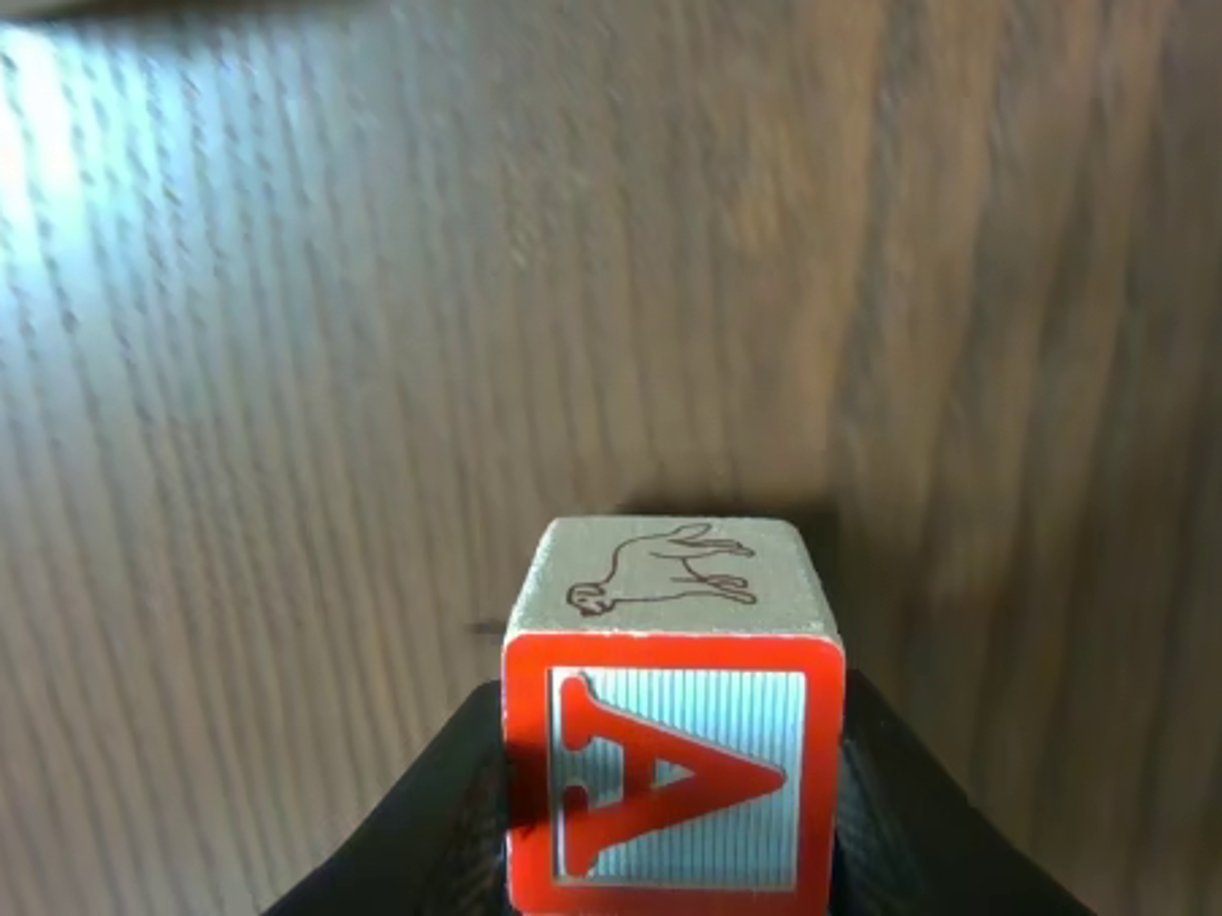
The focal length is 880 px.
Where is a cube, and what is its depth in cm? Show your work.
Position in the image: (673, 654)
Edge pixels: (505, 715), (841, 715)
Apparent span = 841 - 505 = 336 px
Physical span ≈ 2.9 cm
Depth = focal length * physical span / apparent span = 880 * 2.9 / 336 = 7.6 cm
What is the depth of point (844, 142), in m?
0.11
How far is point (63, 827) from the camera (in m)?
0.13
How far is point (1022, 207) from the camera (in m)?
0.11
